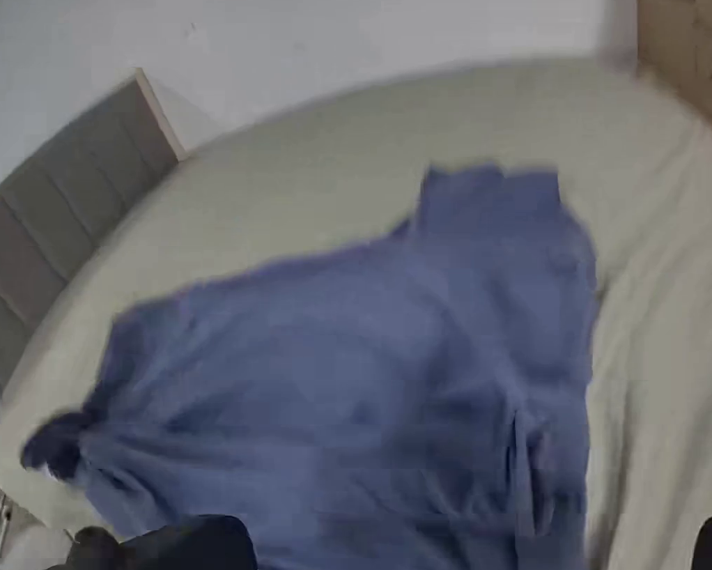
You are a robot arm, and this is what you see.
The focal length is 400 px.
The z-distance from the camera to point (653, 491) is 17.6 cm.
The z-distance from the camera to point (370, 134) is 81.7 cm.
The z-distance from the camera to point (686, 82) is 48.7 cm.
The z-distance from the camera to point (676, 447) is 18.7 cm.
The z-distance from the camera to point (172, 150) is 135.7 cm.
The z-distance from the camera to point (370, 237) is 50.2 cm.
